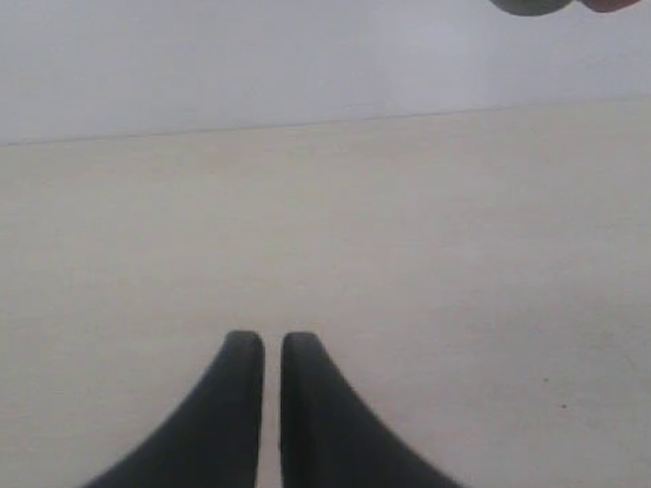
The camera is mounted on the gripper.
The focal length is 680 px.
Q1. What's the distance from my viewpoint to the point at (509, 252)? Reply in plain English.
A1. The depth is 48.2 cm.

Q2. What's the distance from my viewpoint to the point at (315, 176)? Reply in plain English.
A2. The depth is 58.7 cm.

Q3. What's the distance from my viewpoint to the point at (230, 310)? Reply in plain English.
A3. The depth is 43.4 cm.

Q4. What's the distance from my viewpoint to the point at (116, 430)? Reply in plain English.
A4. The depth is 35.3 cm.

